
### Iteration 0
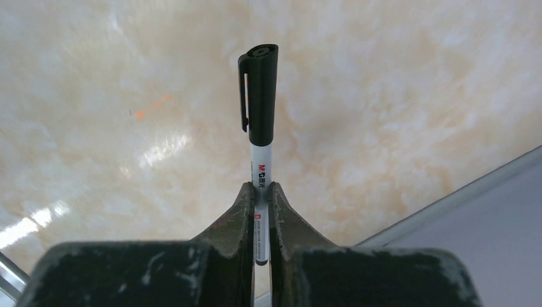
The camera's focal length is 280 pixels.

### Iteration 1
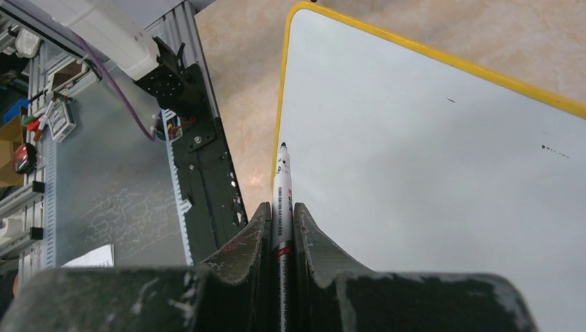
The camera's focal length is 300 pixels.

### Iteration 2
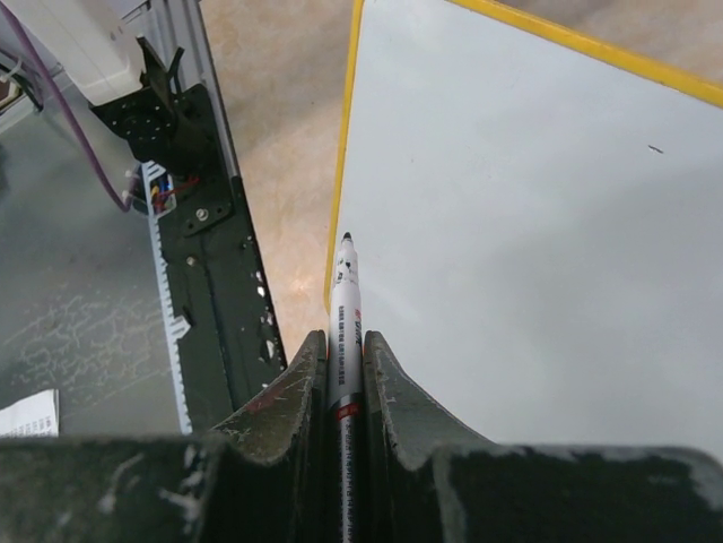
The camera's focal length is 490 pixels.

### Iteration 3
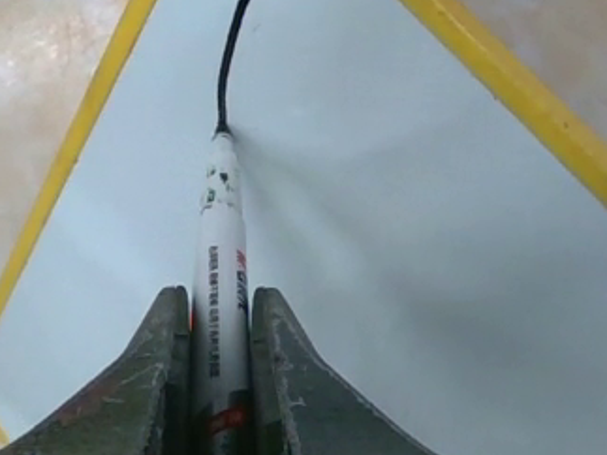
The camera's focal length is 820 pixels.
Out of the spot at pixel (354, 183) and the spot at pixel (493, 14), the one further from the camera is the spot at pixel (493, 14).
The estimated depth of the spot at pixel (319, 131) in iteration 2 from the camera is 529 mm.
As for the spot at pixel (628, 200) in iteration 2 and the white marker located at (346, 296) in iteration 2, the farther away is the spot at pixel (628, 200) in iteration 2.
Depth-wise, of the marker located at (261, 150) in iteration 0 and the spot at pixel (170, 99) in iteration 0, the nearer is the marker located at (261, 150) in iteration 0.
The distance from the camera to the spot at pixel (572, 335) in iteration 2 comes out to 251 mm.
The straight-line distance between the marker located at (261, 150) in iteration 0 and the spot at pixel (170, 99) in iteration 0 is 117 mm.
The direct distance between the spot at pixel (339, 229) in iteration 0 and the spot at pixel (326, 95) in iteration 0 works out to 131 mm.
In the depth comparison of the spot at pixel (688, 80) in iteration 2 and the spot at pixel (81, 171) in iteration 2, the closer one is the spot at pixel (688, 80) in iteration 2.
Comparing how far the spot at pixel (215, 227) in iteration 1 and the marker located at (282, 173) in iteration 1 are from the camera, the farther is the spot at pixel (215, 227) in iteration 1.
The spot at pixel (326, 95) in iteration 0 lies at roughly 224 mm from the camera.
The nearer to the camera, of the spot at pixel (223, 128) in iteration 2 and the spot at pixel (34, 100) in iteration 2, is the spot at pixel (223, 128) in iteration 2.
